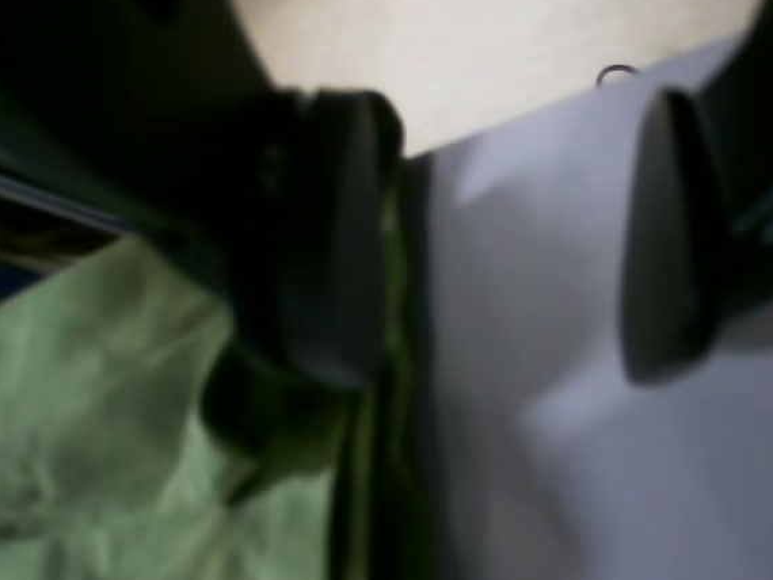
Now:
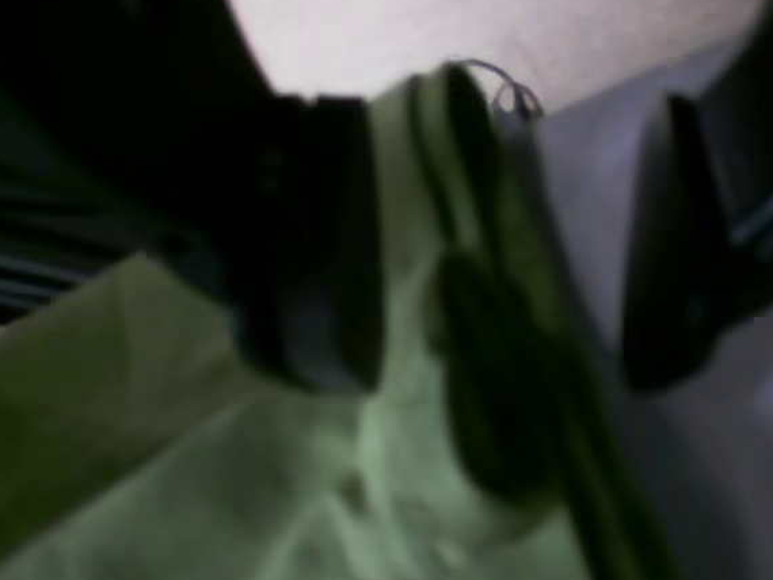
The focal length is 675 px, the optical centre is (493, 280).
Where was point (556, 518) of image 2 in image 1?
[324, 482]
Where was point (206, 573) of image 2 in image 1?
[126, 476]
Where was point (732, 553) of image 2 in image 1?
[480, 544]
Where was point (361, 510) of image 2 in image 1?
[217, 449]
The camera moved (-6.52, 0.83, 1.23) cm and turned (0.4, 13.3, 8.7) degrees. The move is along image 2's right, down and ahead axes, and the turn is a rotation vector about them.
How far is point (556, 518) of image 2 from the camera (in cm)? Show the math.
In image 1: (324, 482)
Lens distortion: small
Corrected for the turn = (324, 482) rotated by (-0.4, -13.3, -8.7) degrees = (181, 543)
Shift in x = 181 - 556 = -375 px
Pixels from centre = 181 - 493 = -312 px
Depth = (focal length · move right - pixels from centre · move ahead) / shift = (675 · (-6.52) - (-312) · 1.23) / (-375) = (-4401 - (-383.76)) / (-375) = -4017.24 / (-375) = 10.7 cm
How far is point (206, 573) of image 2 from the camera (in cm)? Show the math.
In image 1: (126, 476)
Lens distortion: too large to triangulate
Depth ≈ 14.2 cm
